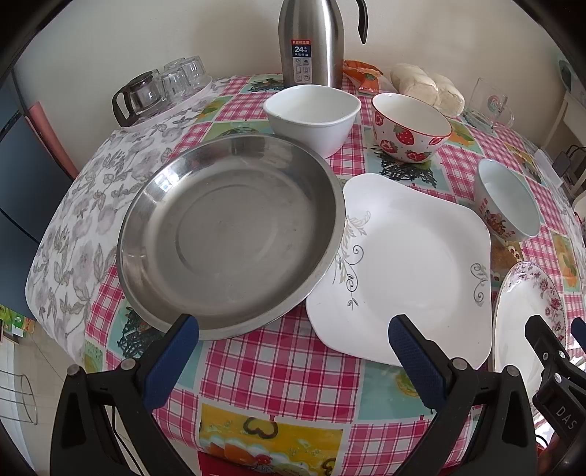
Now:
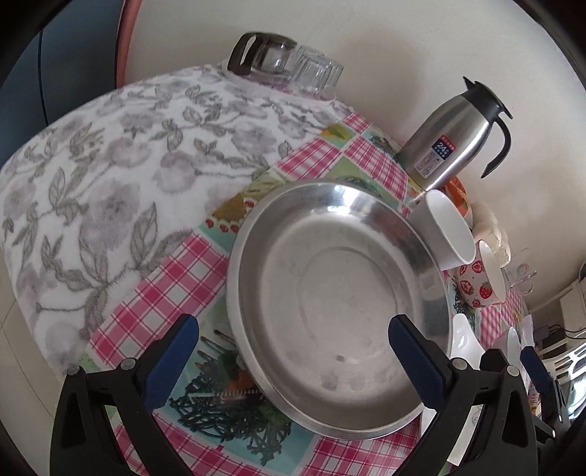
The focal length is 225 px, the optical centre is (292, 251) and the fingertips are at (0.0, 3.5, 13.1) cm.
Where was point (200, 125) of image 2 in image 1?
[113, 181]
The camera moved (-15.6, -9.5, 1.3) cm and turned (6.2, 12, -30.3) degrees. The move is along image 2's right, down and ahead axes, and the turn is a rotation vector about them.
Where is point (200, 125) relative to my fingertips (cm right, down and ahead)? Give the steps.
In image 1: (113, 181)
Lens distortion: too large to triangulate
Estimated depth ~ 23.8 cm
Right of the camera ~ -11.8 cm
Down from the camera ~ -16.3 cm
From the fingertips = (right, down, depth) - fingertips = (-11.8, -16.3, 23.8) - (0.0, 3.5, 13.1) = (-11.8, -19.8, 10.7) cm
Between the fingers? no
